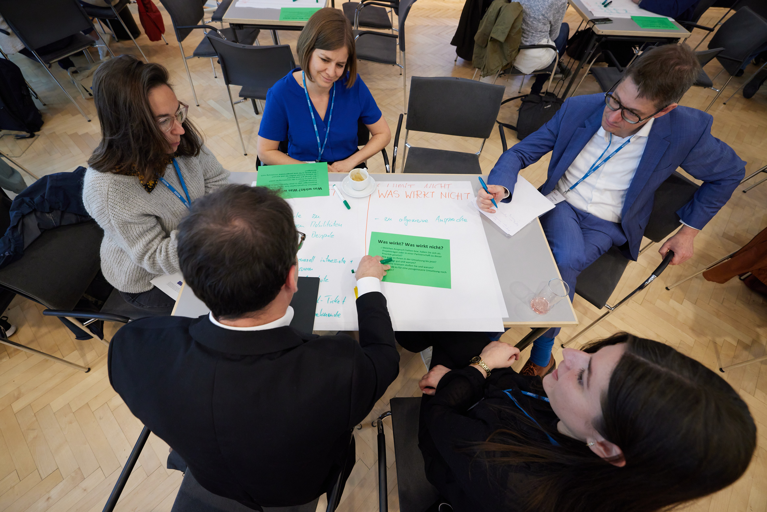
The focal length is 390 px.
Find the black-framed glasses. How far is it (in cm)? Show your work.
Position in the image: (625, 110)
Edge pixels: (604, 100), (647, 119)
Span in the image = √((647 − 604)² + (119 − 100)²) = 47 px
True span ≈ 16.5 cm
Depth = focal length × true span / span in the image = 390 × 16.5 / 47 = 136.9 cm
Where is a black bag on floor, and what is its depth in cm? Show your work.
Position in the image: (533, 112)
Edge pixels: (508, 128), (560, 97)
Span in the image = √((560 − 508)² + (128 − 97)²) = 61 px
True span ≈ 42.8 cm
Depth = focal length × true span / span in the image = 390 × 42.8 / 61 = 273.6 cm
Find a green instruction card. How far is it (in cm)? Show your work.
Position in the image: (414, 259)
Edge pixels: (370, 243), (449, 271)
Span in the image = √((449 − 370)² + (271 − 243)²) = 84 px
True span ≈ 26.8 cm
Depth = focal length × true span / span in the image = 390 × 26.8 / 84 = 124.4 cm
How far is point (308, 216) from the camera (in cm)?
135.5
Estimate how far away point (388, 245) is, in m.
1.282
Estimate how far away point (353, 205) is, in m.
1.403
